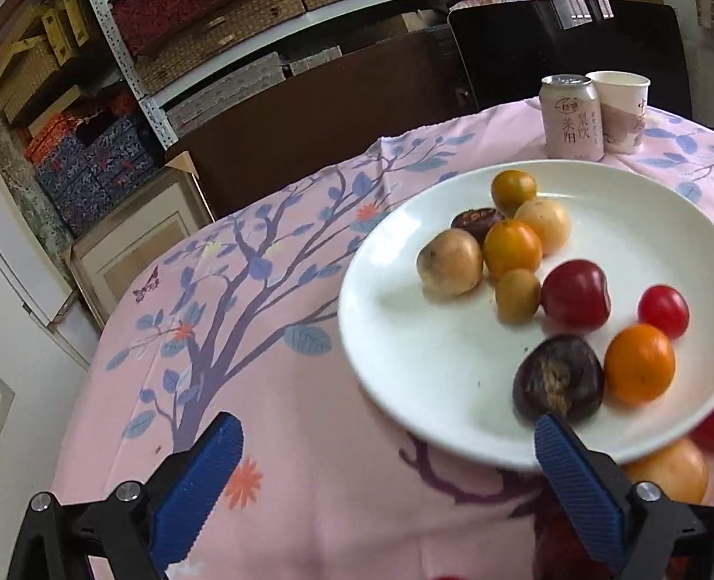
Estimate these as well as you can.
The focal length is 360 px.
(1) Kindly provide the distance between the small red tomato at x=664, y=309 and the orange fruit at x=640, y=363. Give it in metres. Reply in plain English.
Solution: They're about 0.046 m apart.
(2) At what distance from the camera does the orange fruit at x=640, y=363 appear (metres)? Reply in plain English.
Solution: 0.112 m, roughly.
(3) Does the white plate at x=409, y=350 or the small red tomato at x=664, y=309 sit farther from the camera? Reply in plain English.
Solution: The white plate is further.
(4) Is it the case that point x=153, y=502 lies farther from the camera than the dark red plum at x=574, y=294? Write 1 for yes and 0 for no.
Solution: 0
(5) Which is farther from the spot the photo was taken from, point x=99, y=253 or point x=155, y=494? Reply in plain English.
Solution: My answer is point x=99, y=253.
(6) How big is the depth gap between point x=310, y=478 and point x=609, y=507 (metres)? Reply in plain English.
Solution: Roughly 0.121 m farther from the camera.
(7) Find the distance between point x=571, y=287 and the camera. Give it in metres. Reply in plain English.
Solution: It's roughly 0.154 m from the lens.
(8) Estimate depth: point x=568, y=530. Give it in metres. Reply in plain English.
Solution: Roughly 0.088 m.
